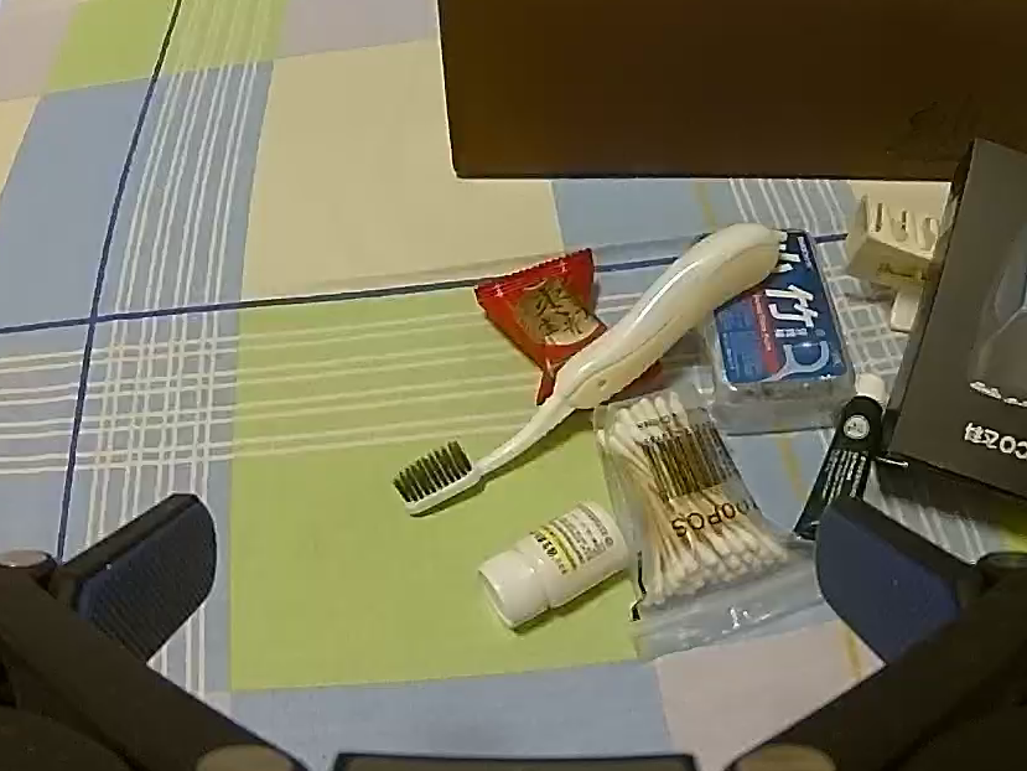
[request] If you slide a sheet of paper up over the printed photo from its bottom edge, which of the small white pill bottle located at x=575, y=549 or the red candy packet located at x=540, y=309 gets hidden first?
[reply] The small white pill bottle
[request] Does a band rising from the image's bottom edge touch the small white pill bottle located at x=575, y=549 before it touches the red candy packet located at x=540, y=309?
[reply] Yes
